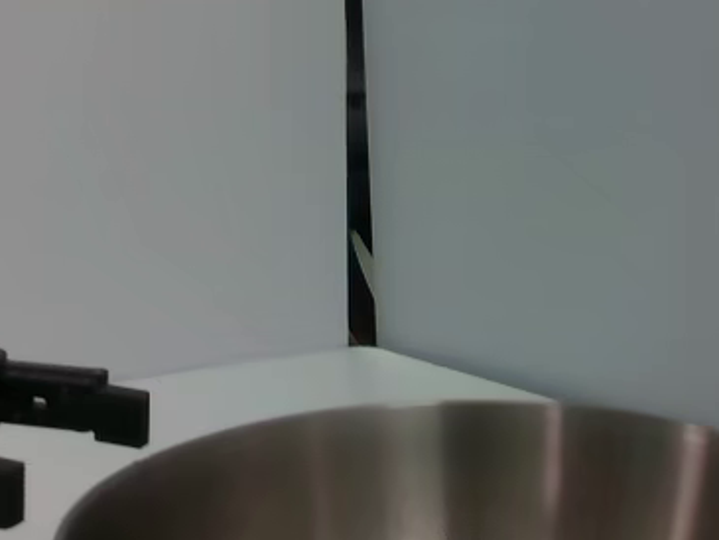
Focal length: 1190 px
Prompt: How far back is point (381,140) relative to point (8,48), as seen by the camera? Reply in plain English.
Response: Around 13.1 centimetres, I think.

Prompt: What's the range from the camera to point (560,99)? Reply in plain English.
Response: Point (560,99) sits about 78.0 centimetres away.

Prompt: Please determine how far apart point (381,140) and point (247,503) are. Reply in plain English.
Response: Straight line: 57.9 centimetres.

